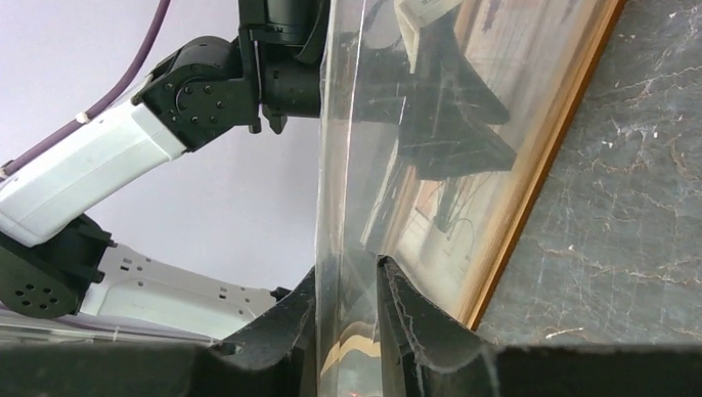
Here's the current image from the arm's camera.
1. Along the camera's optical axis, how much farther is the spot at pixel (651, 23) than the spot at pixel (670, 296)? Use a full sentence.
In this image, the spot at pixel (651, 23) is behind the spot at pixel (670, 296) by roughly 0.052 meters.
2. Need depth of the spot at pixel (258, 94) from the camera. Use a full sentence.
Along the camera's viewing axis, the spot at pixel (258, 94) is 0.338 meters out.
3. Which has the lower depth value, the spot at pixel (635, 313) or the spot at pixel (327, 274)? Use a full sentence.
For the spot at pixel (635, 313) versus the spot at pixel (327, 274), closer to the camera is the spot at pixel (327, 274).
4. what is distance of the spot at pixel (674, 6) to the camera
Use a full sentence.
Relative to the camera, the spot at pixel (674, 6) sits at a depth of 0.272 meters.
5. For this image, determine the depth of the spot at pixel (580, 95). Use a full sentence.
The spot at pixel (580, 95) appears at a camera distance of 0.328 meters.
6. Please give distance of the spot at pixel (670, 296) from the spot at pixel (327, 274). Use a full sentence.
The direct distance between the spot at pixel (670, 296) and the spot at pixel (327, 274) works out to 0.215 meters.
7. How far from the spot at pixel (580, 95) is the spot at pixel (258, 94)? Use a full sentence.
As the crow flies, the spot at pixel (258, 94) to the spot at pixel (580, 95) is 0.241 meters.
8. Give the 3D distance separating the spot at pixel (651, 23) and the spot at pixel (635, 313). Use a full sentence.
The segment joining the spot at pixel (651, 23) and the spot at pixel (635, 313) has a length of 0.187 meters.
